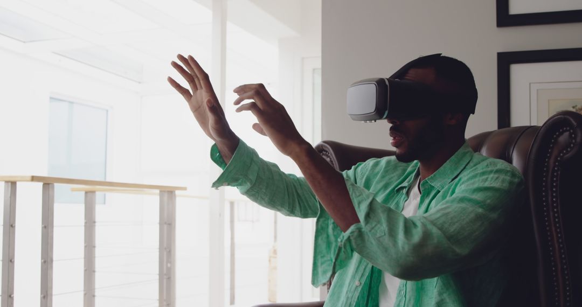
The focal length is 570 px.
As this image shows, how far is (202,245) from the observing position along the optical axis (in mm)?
7816

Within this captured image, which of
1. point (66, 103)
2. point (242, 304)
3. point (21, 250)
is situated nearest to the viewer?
point (242, 304)

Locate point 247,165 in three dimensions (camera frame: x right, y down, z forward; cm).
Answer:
(-9, 2, 117)

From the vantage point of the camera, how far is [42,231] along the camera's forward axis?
2.36m

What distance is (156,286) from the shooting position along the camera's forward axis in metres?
5.90

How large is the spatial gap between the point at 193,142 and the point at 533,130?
702cm

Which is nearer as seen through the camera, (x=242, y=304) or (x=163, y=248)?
(x=163, y=248)

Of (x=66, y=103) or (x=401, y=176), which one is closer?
(x=401, y=176)

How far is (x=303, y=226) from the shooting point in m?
4.61

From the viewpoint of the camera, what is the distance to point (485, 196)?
94 centimetres

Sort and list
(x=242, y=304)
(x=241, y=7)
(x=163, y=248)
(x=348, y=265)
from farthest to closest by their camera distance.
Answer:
(x=242, y=304)
(x=241, y=7)
(x=163, y=248)
(x=348, y=265)

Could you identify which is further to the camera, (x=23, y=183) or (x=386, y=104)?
(x=23, y=183)

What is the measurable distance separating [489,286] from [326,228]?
1.23 feet

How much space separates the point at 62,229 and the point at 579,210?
6683 mm

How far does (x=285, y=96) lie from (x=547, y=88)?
111 inches

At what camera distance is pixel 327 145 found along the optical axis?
1719 millimetres

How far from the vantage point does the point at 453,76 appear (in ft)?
3.49

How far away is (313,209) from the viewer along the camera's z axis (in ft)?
4.33

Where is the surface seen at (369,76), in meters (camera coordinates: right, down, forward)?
(0.31, -0.31, 2.29)

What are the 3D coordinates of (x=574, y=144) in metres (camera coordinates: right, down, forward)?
(0.51, -0.02, 1.02)

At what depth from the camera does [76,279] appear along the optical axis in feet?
22.3

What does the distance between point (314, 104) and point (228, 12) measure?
41.4 inches

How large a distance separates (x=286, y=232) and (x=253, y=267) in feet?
7.97
